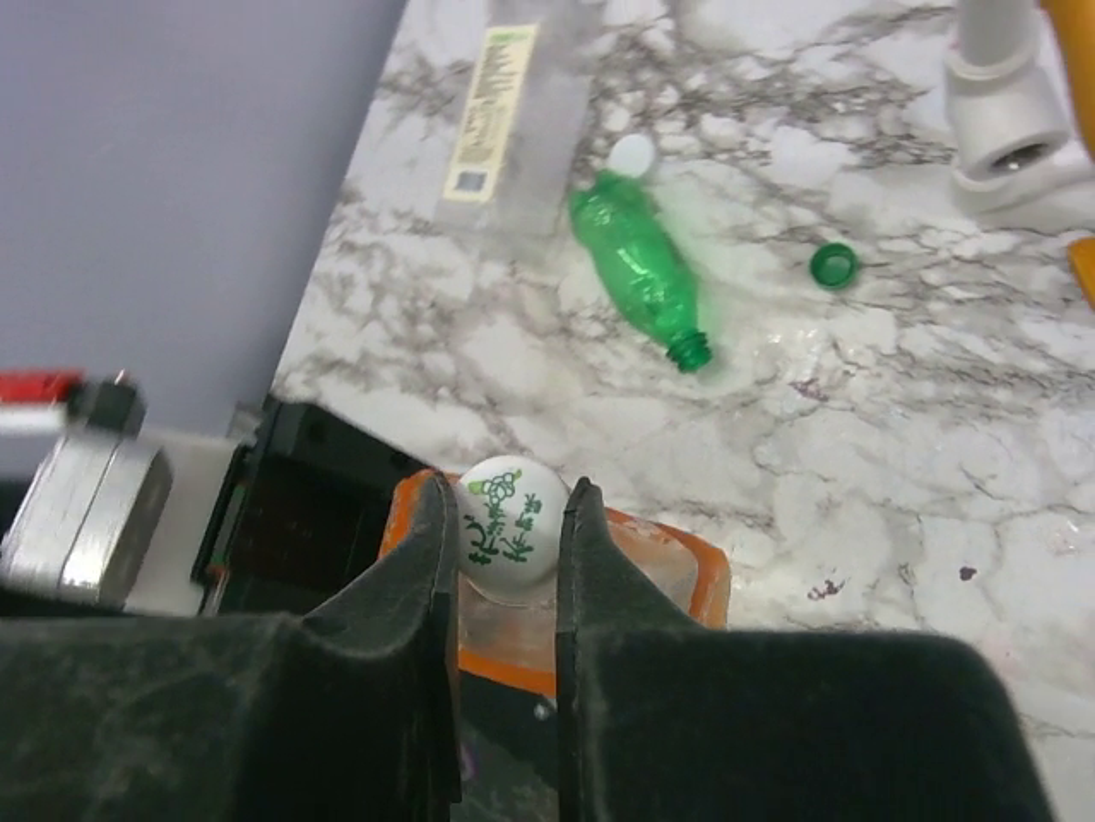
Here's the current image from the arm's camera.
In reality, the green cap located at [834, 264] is 3.0 cm wide.
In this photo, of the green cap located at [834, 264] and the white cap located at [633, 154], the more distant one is the white cap.
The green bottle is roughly 5.6 cm across.
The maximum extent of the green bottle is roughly 15.6 cm.
